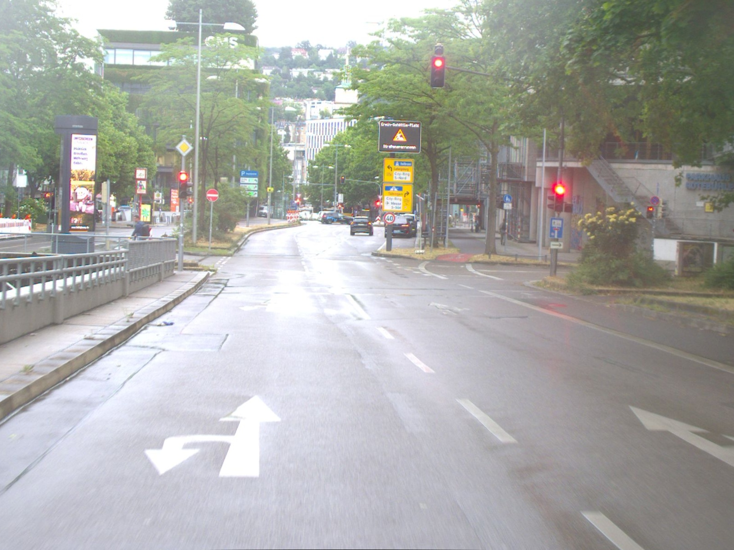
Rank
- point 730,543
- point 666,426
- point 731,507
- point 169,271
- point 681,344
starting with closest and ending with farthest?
point 730,543 < point 731,507 < point 666,426 < point 681,344 < point 169,271

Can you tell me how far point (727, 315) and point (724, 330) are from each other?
238 cm

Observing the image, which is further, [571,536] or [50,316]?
[50,316]

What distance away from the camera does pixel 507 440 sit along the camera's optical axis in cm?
1146

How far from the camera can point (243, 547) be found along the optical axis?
737cm

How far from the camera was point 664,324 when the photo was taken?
2747cm

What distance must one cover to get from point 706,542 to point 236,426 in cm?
496

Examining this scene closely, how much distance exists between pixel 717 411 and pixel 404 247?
62342 mm

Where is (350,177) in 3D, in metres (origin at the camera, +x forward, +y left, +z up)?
(78.71, 0.83, 4.87)

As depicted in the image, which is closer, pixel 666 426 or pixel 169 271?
pixel 666 426

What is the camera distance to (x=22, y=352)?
16.4 metres

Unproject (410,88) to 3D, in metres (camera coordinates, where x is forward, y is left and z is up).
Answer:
(71.40, -1.97, 8.44)

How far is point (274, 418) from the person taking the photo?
41.0ft

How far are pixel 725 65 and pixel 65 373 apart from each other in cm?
3379

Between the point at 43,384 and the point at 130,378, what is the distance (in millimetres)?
1827

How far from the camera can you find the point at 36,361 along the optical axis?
49.2 feet

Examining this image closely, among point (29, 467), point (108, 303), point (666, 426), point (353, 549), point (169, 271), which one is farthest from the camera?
point (169, 271)

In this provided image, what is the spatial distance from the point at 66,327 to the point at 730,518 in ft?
43.8

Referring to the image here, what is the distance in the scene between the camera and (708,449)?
37.2 ft

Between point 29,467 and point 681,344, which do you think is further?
point 681,344

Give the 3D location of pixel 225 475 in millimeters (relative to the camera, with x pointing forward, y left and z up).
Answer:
(9514, 857, -1205)

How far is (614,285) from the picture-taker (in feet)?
137

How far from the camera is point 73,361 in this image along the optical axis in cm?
1609
